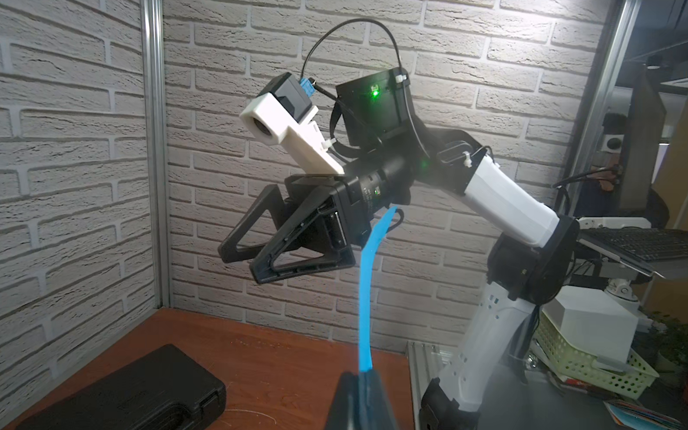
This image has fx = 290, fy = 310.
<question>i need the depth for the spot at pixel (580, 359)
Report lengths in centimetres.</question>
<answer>Approx. 70.0 cm.</answer>
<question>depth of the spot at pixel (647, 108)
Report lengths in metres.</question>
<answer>Approx. 0.506 m.</answer>
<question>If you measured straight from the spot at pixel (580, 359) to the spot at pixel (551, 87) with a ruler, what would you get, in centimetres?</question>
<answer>Approx. 62.3 cm.</answer>
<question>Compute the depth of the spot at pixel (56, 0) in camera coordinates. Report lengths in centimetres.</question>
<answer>Approx. 55.1 cm.</answer>
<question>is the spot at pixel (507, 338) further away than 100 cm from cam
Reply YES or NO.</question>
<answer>NO.</answer>
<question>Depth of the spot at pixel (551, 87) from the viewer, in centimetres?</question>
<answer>Approx. 62.7 cm.</answer>
